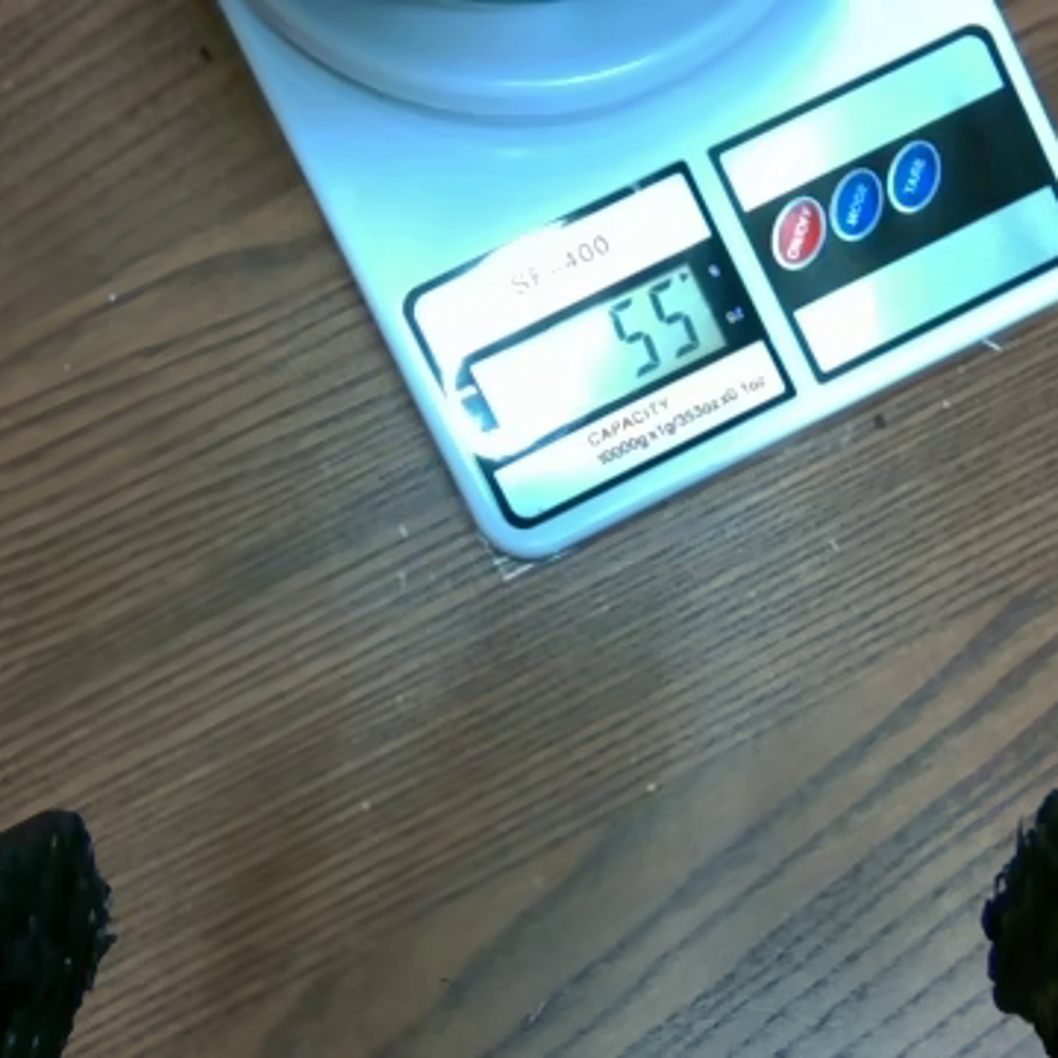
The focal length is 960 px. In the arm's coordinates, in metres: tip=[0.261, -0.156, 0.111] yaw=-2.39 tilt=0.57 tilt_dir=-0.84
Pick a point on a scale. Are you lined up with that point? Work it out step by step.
Scale: at (695, 207)
Spot straight below the gripper: (557, 742)
Offset right in the picture ~ 0.028 m
Offset up in the picture ~ 0.115 m
Picture right, in the arm's axes = (cos(yaw), sin(yaw)) = (cos(-2.39), sin(-2.39)) = (-0.731, -0.683)
Picture up, in the arm's axes = (-sin(yaw), cos(yaw)) = (0.683, -0.731)
Move = offset right * picture right + offset up * picture up = 0.028 * (-0.731, -0.683) + 0.115 * (0.683, -0.731) = (0.058, -0.103) m
Goal = tip + move = (0.261, -0.156) + (0.058, -0.103) = (0.319, -0.259) m
Length of the move = sqrt(0.058**2 + (-0.103)**2) = 0.118 m
Lined up (within 0.02 m)? 0.118 >= 0.02, so no
